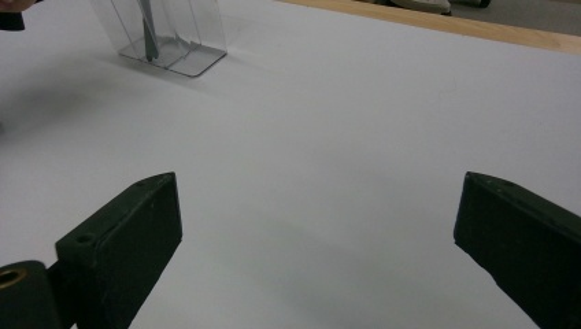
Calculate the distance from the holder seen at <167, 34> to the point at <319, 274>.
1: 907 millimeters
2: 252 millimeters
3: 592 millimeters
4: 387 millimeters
2
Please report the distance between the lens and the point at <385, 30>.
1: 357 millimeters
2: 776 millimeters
1
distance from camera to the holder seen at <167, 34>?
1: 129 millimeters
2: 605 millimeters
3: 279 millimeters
3
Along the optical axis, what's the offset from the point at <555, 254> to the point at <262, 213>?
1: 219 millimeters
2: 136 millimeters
2
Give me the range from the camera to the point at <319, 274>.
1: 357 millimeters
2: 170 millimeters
2
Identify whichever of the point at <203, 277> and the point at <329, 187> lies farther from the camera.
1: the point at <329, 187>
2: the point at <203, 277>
1
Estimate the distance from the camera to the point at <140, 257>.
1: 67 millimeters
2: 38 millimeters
1
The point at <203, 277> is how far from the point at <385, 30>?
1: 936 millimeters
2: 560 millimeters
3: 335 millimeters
3
